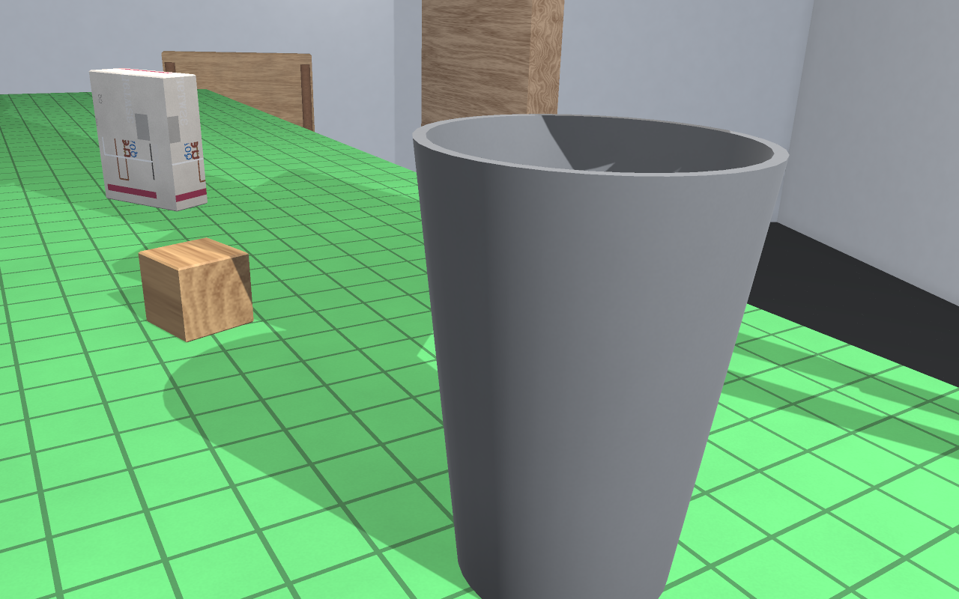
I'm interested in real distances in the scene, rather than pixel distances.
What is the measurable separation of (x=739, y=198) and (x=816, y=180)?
3.943m

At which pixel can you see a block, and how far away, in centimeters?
(196, 288), 33.6 centimeters

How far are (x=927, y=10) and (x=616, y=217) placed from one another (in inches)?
138.71

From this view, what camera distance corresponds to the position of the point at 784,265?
11.036 feet

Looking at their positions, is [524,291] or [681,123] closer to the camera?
[524,291]

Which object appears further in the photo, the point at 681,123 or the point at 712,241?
the point at 681,123

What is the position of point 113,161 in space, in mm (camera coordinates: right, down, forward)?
(-258, -97, 556)

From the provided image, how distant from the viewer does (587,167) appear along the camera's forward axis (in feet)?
0.708

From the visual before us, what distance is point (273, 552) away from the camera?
0.213 metres

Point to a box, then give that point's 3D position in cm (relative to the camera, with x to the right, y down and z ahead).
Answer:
[150,137], at (-22.2, -11.0, 53.3)

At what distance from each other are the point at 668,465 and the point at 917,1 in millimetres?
3557

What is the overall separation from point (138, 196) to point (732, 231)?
1.640ft

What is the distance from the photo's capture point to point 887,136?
3.269m

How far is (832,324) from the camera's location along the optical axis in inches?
107.79

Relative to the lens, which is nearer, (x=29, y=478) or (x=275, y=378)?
(x=29, y=478)

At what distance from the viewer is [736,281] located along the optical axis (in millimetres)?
160

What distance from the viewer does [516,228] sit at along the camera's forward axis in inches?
5.84

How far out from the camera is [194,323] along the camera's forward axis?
340 millimetres

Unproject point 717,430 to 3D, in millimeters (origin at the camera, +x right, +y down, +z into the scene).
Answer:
(85, 47, 283)
